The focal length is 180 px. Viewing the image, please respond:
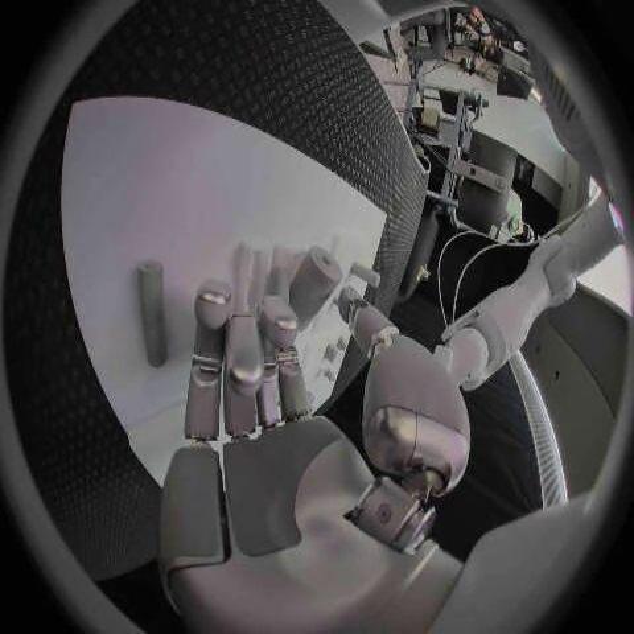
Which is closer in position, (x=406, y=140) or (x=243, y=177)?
(x=243, y=177)

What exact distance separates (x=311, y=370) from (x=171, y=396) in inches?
8.59

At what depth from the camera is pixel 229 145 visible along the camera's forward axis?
0.293 ft

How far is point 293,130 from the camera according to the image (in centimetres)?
12.1

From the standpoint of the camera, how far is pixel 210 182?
0.09 meters

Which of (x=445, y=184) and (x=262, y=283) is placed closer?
(x=262, y=283)

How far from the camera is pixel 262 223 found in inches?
5.32

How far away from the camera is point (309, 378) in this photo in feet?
1.02

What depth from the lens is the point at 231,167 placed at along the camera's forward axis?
3.83 inches

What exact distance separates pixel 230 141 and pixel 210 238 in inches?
2.15

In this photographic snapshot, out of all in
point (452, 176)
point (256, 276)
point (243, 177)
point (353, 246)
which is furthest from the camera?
point (452, 176)

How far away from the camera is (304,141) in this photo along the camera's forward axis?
0.13m

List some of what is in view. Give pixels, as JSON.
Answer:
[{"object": "upright peg", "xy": [155, 313]}]

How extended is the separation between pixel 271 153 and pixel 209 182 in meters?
0.05

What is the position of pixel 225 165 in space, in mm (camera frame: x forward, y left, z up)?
(94, 57, 80)

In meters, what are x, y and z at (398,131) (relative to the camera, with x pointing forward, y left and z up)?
(0.241, -0.160, 0.276)

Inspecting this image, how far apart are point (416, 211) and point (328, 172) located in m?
0.50

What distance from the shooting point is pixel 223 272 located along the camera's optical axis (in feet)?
0.42
